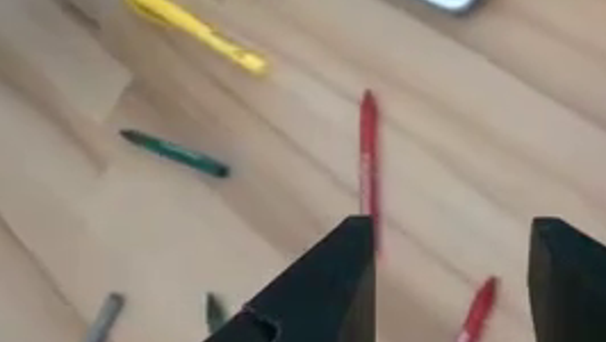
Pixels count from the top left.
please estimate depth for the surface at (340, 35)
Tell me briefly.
Approximately 409 mm.
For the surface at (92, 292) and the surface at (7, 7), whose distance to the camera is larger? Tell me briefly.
The surface at (7, 7) sits farther back.
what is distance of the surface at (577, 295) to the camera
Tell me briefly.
It's about 83 mm away.
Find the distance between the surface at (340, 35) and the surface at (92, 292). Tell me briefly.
Around 219 mm.
